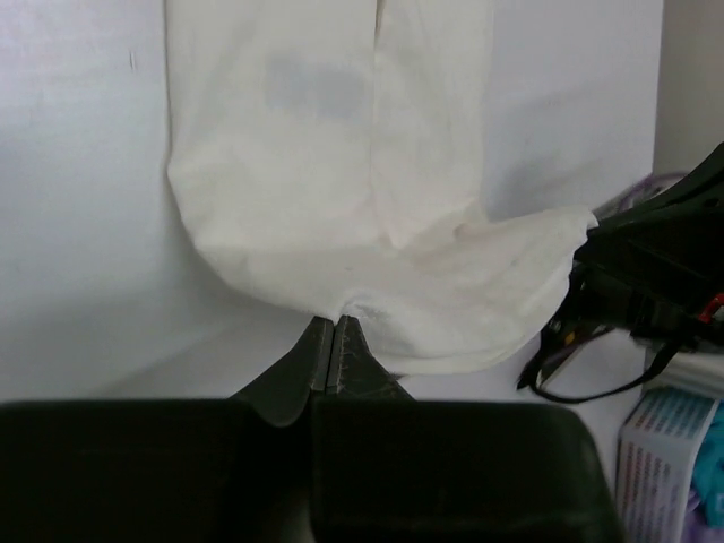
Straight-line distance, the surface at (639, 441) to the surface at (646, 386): 9.0 cm.
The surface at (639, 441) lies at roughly 62.8 cm from the camera.
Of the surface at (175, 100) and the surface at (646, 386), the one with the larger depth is the surface at (646, 386).
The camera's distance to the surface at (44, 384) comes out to 18.9 cm.
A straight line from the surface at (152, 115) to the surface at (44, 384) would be 12.6 cm long.
